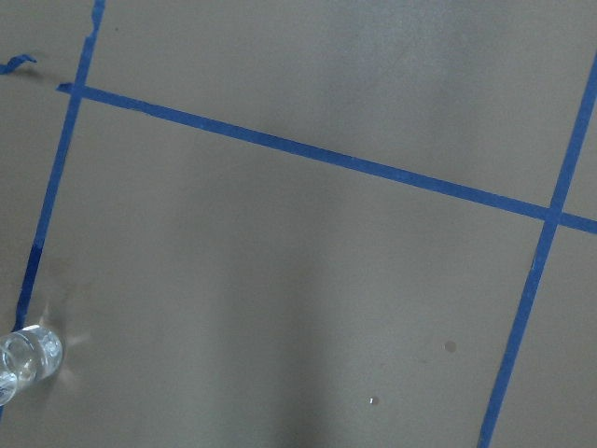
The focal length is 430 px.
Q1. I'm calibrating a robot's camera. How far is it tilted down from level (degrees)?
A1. 85

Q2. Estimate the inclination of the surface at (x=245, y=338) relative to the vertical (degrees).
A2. 90

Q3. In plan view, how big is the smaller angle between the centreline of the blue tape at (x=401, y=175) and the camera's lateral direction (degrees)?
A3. 15

